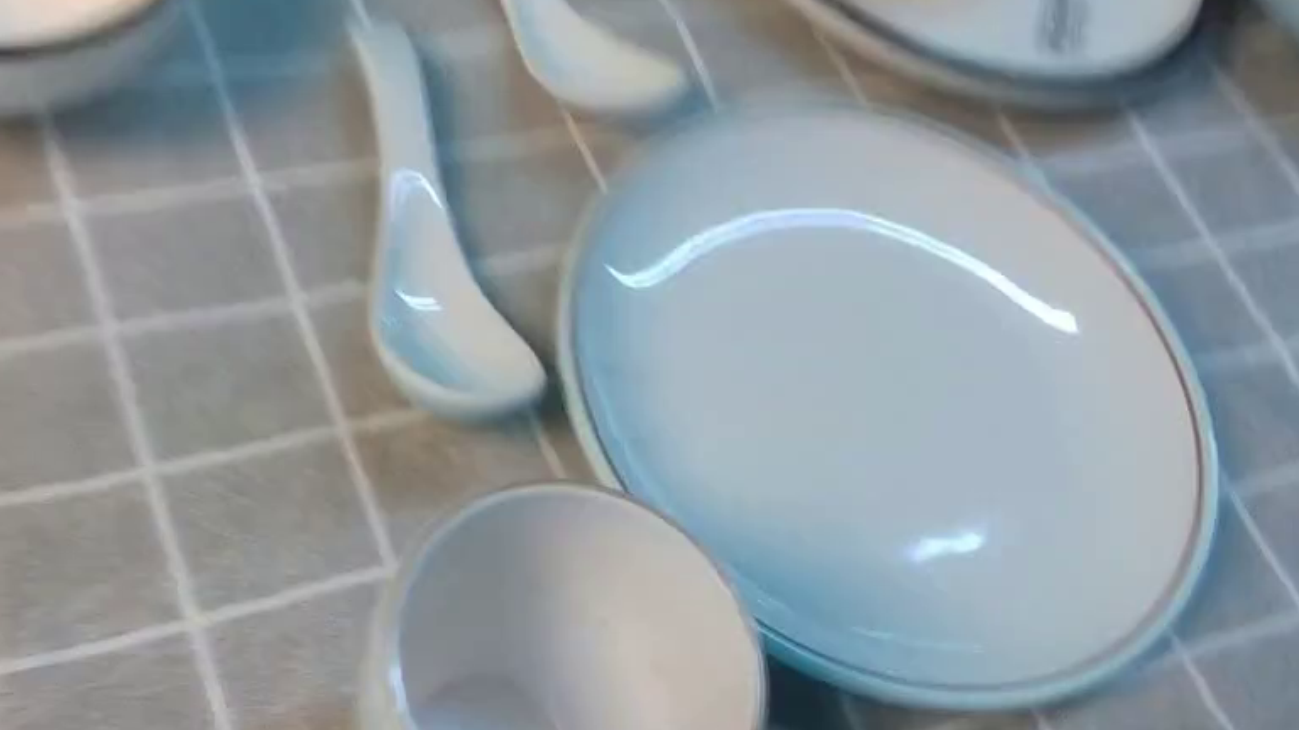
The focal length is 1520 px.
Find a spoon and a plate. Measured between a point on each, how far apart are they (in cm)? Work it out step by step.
Spoon: pixel (464, 369), depth ≈ 38.7 cm
Plate: pixel (885, 389), depth ≈ 41.2 cm
Offset across the image ≈ 11.4 cm
Depth offset = 41.2 - 38.7 = 2.5 cm
Total distance = √(offset across the image² + depth offset²) = √(11.4² + 2.5²) = 11.7 cm
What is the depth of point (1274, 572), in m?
0.42
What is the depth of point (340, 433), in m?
0.37
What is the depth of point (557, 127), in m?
0.43
